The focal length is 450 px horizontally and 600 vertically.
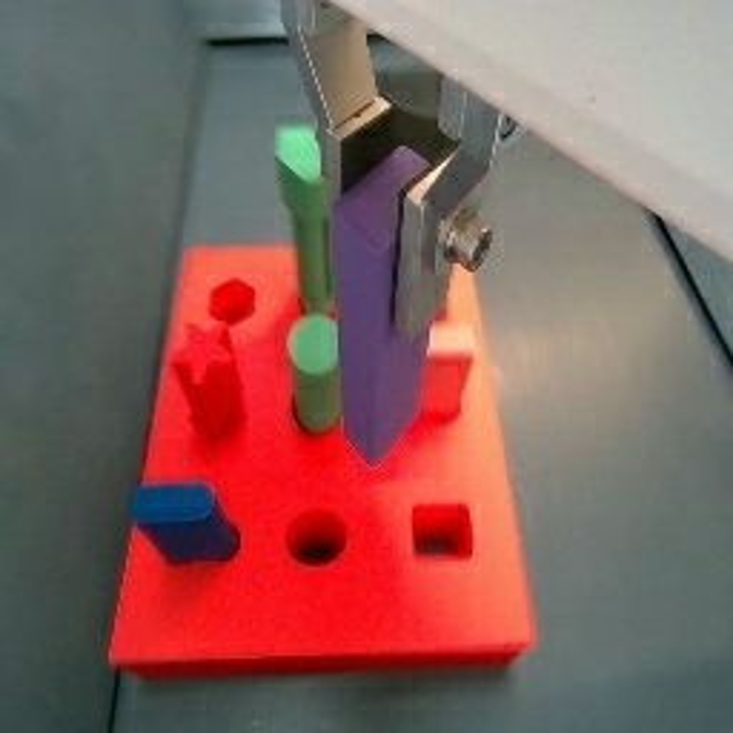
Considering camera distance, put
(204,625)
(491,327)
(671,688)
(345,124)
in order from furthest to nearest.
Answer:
(491,327) > (671,688) > (204,625) > (345,124)

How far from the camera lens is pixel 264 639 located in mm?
241

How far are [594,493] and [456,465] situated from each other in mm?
126

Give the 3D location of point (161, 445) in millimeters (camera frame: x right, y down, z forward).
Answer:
(-127, 37, 288)

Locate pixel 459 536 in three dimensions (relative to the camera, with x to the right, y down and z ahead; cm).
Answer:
(6.6, 8.1, 29.0)

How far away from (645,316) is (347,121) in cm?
39.2

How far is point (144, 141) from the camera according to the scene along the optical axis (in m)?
0.44

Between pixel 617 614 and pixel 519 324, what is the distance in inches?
7.40

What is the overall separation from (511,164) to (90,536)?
48.0cm

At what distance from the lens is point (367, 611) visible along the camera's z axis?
249 mm

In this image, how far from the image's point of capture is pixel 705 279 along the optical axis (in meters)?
0.42

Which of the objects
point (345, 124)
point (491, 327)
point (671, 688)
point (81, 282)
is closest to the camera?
point (345, 124)

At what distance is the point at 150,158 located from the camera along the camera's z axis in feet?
1.43

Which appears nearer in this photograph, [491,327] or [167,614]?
[167,614]

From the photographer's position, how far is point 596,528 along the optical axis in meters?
0.32

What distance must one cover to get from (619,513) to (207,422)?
0.972 ft

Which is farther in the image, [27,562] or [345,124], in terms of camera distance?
[27,562]

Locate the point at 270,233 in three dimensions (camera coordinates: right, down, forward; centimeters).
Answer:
(-8.7, -10.1, 44.5)

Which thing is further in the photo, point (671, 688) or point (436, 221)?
point (671, 688)

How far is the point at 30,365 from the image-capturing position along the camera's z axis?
0.29 meters

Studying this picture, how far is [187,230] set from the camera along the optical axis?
1.455ft

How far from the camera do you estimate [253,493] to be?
27.6 centimetres

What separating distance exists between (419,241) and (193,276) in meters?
0.28
